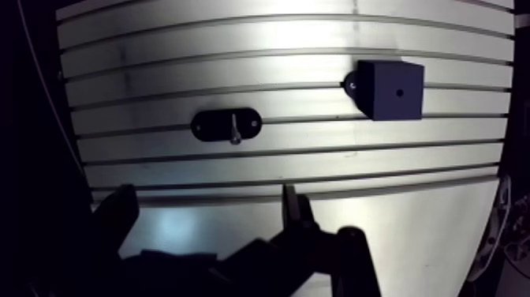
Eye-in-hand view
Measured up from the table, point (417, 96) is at 6.9cm.
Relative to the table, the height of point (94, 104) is 0.0cm.
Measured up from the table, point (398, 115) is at 6.8cm.
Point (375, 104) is 6.9cm above the table.
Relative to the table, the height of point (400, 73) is 6.9cm.
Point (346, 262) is 35.2cm above the table.
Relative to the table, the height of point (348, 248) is 34.4cm.
